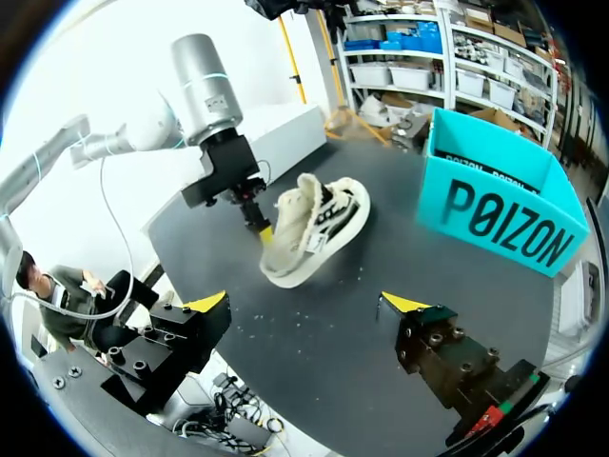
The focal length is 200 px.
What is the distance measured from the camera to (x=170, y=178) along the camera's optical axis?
1318mm

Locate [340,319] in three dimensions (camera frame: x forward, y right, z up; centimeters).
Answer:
(28.0, 5.2, -14.2)

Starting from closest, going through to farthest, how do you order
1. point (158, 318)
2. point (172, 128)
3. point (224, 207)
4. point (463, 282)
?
1. point (158, 318)
2. point (172, 128)
3. point (463, 282)
4. point (224, 207)

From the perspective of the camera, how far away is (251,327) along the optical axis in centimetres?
30.1

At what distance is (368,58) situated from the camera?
2022 millimetres

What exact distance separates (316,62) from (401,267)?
227.2cm

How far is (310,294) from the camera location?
320mm

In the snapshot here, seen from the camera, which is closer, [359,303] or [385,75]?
[359,303]

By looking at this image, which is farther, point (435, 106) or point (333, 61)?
point (435, 106)

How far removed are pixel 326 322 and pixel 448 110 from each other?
1.826ft

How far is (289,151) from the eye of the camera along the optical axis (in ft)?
1.856

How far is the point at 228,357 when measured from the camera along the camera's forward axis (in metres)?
0.268

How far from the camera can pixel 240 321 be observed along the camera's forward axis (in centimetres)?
31.1

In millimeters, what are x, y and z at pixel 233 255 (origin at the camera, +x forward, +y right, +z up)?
(416, -158, -65)

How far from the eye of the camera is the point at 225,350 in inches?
10.92

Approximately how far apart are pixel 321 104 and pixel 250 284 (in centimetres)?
234.5

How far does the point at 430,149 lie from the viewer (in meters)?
0.260

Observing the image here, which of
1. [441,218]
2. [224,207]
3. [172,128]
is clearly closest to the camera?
[172,128]

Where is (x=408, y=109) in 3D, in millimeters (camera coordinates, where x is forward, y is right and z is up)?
(1787, 1167, 1329)

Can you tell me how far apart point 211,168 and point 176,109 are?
0.361 feet

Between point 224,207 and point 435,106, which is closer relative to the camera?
point 224,207

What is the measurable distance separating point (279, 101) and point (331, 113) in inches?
28.59

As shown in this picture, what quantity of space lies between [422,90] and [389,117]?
569mm
